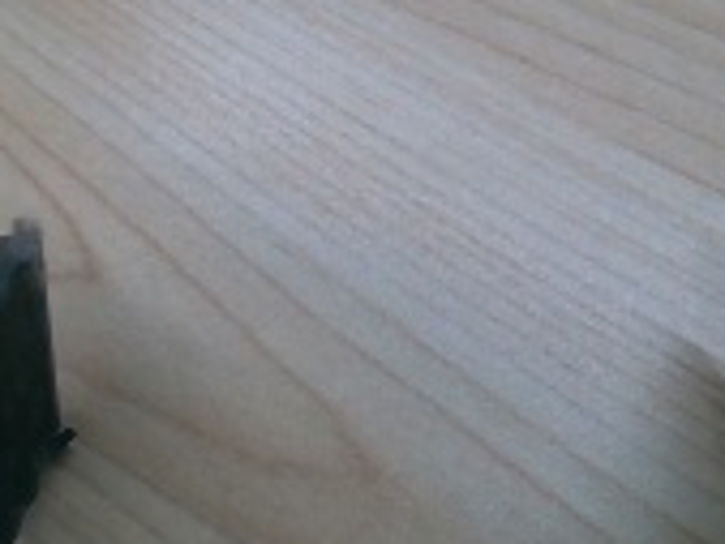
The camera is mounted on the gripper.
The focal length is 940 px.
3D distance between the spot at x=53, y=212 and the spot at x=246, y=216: 0.024 meters
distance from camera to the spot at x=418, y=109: 0.125 meters
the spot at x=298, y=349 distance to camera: 0.109 meters
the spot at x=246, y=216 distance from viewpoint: 0.117 meters
